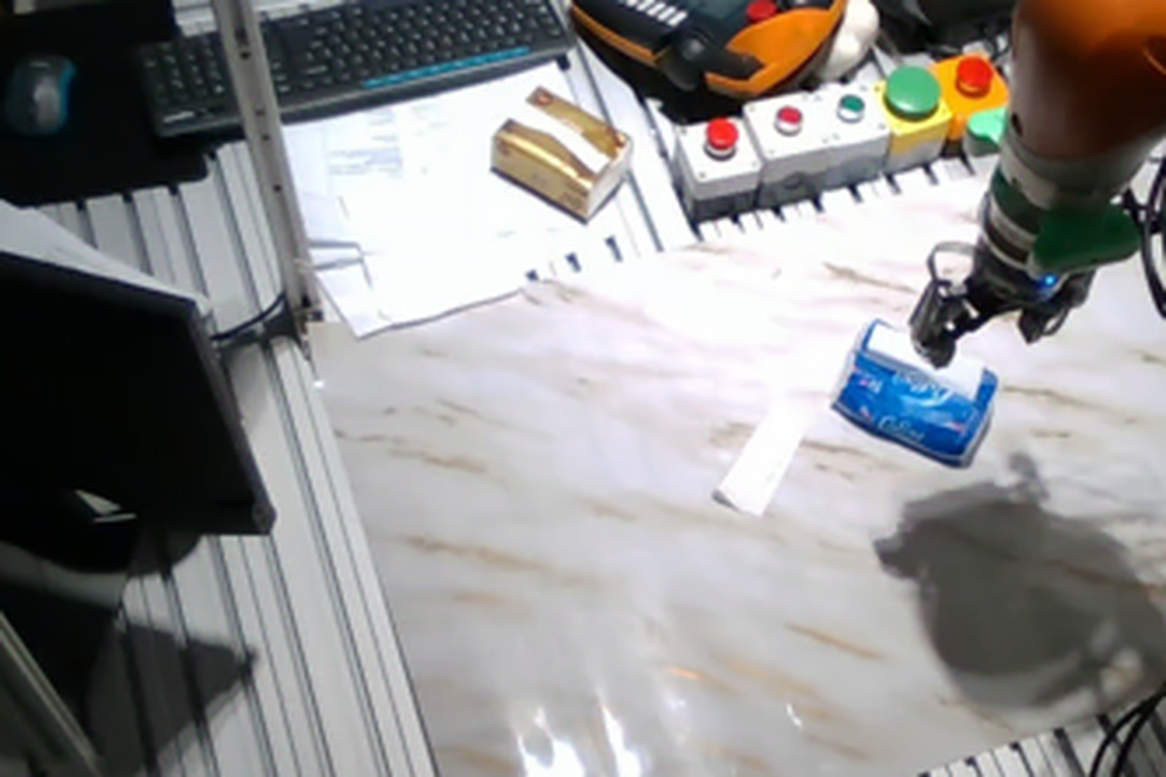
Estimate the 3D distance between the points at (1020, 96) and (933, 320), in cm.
24.1
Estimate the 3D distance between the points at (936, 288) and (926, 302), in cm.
2.0
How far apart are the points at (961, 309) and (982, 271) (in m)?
0.059
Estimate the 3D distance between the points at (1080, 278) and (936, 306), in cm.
12.6
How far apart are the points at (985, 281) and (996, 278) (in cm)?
1.4
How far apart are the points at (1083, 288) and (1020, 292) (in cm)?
9.8
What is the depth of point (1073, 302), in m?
1.301
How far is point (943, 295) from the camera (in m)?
1.233
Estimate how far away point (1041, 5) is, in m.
0.979
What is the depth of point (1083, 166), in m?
1.056
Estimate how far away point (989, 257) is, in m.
1.204
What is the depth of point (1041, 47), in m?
0.990
